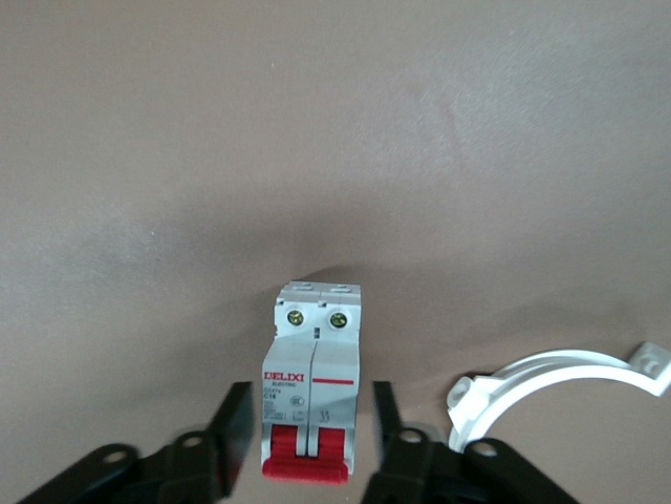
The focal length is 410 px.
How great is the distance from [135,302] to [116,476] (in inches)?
5.13

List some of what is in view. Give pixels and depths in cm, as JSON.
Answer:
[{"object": "circuit breaker", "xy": [310, 382], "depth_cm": 15.0}, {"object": "white curved clip", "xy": [534, 380], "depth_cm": 19.3}]

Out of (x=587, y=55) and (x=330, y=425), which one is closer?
(x=330, y=425)

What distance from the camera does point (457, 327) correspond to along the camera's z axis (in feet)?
0.69

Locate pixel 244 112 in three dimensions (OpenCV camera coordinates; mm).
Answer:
(-45, -68, 196)

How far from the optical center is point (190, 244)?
20.9cm

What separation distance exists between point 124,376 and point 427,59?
0.748 feet

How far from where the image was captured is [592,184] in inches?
7.64

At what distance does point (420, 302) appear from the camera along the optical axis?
208 millimetres

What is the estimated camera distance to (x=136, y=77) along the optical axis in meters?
0.20

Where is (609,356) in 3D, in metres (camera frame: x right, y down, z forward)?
(0.140, 0.053, 0.207)

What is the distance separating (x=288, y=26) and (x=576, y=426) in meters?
0.25

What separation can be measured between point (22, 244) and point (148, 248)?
69 millimetres

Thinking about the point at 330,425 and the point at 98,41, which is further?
the point at 98,41

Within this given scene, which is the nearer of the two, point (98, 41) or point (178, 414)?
point (98, 41)

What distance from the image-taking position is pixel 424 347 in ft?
0.70

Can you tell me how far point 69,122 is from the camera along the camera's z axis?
7.90 inches

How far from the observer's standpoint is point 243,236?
0.21 m
